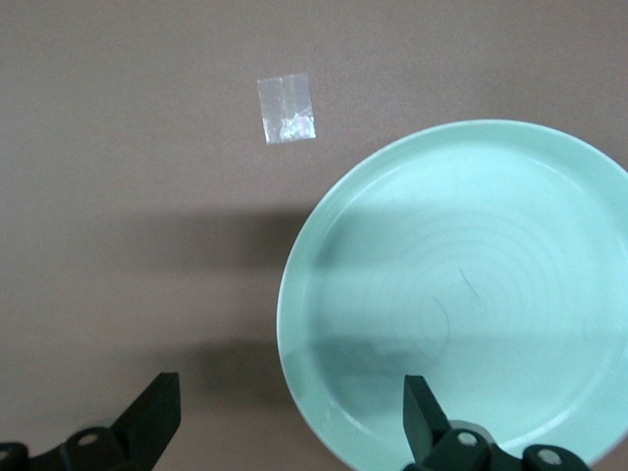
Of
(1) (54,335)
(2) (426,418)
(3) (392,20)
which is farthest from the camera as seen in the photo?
(1) (54,335)

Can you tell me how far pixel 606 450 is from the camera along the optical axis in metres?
0.19

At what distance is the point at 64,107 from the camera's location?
0.18 m

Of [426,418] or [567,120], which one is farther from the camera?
[567,120]

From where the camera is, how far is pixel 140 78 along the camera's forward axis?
175 millimetres

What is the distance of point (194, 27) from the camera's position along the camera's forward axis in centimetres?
17.2

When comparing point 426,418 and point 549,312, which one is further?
point 549,312

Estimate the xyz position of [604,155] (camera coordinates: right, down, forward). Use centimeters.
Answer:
(12.7, -3.7, 16.6)

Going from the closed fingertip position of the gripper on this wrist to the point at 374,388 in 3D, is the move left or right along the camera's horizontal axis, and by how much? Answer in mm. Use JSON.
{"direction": "right", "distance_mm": 40}

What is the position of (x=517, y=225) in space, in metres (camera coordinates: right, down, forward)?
(0.096, -0.007, 0.182)

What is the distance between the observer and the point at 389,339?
191 millimetres

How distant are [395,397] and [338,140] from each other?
0.435 feet

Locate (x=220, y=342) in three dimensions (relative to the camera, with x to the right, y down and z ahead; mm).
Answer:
(-50, 53, 195)

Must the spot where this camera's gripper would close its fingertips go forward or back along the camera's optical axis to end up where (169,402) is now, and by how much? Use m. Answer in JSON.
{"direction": "back", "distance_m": 0.024}

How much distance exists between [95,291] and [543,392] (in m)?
0.23

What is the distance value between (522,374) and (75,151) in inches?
9.75

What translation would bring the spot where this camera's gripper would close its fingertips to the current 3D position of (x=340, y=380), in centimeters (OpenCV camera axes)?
(2.2, 0.9, 2.8)

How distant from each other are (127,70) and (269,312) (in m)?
0.13

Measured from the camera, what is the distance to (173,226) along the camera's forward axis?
185 mm

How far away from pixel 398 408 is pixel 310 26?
19.1 centimetres

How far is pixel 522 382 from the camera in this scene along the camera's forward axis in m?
0.19

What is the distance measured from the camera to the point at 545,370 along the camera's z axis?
19.3cm

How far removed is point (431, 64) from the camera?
0.573ft

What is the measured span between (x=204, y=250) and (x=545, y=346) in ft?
0.58

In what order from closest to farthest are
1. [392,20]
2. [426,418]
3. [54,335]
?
[426,418] → [392,20] → [54,335]

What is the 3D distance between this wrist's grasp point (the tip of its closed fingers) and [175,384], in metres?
0.05

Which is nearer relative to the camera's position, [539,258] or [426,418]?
[426,418]
